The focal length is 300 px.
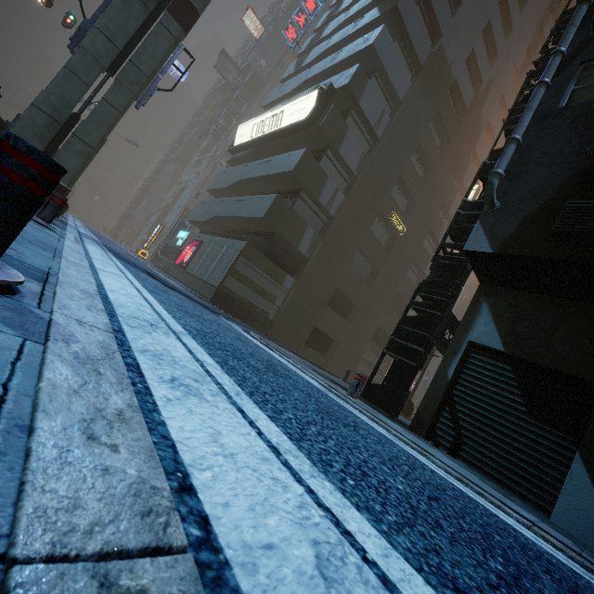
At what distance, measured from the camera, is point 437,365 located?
38.9 metres

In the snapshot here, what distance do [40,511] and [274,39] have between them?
182 feet

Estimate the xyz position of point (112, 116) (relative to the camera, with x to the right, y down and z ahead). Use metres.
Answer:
(-7.09, -6.94, 11.42)

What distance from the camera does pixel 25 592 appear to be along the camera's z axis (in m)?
0.37

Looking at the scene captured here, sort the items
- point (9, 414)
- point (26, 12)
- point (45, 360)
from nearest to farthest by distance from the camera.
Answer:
point (9, 414), point (45, 360), point (26, 12)

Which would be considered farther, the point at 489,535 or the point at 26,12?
the point at 26,12

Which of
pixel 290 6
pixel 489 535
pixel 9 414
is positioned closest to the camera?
pixel 9 414

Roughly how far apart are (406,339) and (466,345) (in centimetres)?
145

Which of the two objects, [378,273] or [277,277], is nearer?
[277,277]

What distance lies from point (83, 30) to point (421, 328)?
15284 millimetres

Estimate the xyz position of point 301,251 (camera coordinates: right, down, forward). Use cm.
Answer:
(24, -259, 1706)

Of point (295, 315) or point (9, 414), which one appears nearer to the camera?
point (9, 414)

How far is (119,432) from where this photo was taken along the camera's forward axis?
30.5 inches

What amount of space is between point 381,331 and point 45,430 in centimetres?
2511

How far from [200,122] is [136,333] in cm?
6260

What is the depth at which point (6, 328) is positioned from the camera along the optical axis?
1.01m

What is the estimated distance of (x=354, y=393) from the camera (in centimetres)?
607

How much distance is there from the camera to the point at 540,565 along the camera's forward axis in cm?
199

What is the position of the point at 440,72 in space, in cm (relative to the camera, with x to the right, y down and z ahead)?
(1000, -1562, 2070)

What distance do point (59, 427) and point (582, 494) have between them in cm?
721

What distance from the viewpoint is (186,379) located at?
1.56m

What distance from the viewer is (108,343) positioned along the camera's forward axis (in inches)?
52.9

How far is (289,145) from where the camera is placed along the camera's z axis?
19047mm
